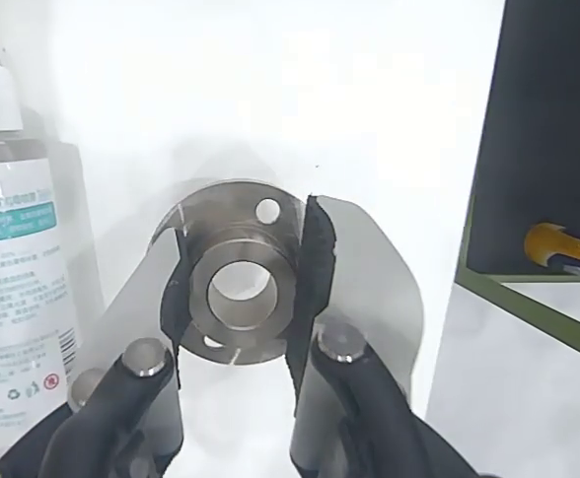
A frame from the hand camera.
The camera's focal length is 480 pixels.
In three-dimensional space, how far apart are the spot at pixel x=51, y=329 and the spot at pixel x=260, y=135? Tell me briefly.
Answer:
Around 9.2 centimeters, point to point.
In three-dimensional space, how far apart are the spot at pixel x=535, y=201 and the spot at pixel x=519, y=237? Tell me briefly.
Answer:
Around 5.9 centimeters, point to point.
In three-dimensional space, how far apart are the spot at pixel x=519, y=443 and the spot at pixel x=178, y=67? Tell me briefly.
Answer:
Around 109.0 centimeters, point to point.
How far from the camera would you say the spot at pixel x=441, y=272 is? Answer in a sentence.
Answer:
The depth is 18.2 centimeters.
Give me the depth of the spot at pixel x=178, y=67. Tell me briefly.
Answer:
Somewhere near 15.3 centimeters.
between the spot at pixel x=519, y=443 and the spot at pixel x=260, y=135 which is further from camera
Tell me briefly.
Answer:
Farther: the spot at pixel x=519, y=443
